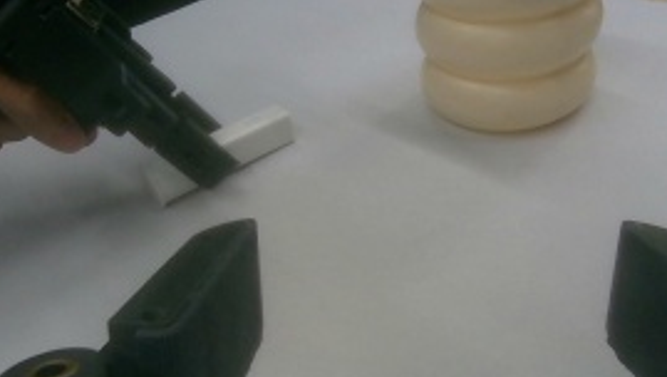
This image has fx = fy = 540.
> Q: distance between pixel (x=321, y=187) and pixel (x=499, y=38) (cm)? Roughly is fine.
Estimated: 12 cm.
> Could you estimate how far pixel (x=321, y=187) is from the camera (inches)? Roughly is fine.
That's 12 in.
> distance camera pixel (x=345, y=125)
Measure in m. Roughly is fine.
Somewhere near 0.34 m.
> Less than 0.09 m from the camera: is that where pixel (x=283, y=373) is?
no
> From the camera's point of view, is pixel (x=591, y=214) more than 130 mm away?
yes
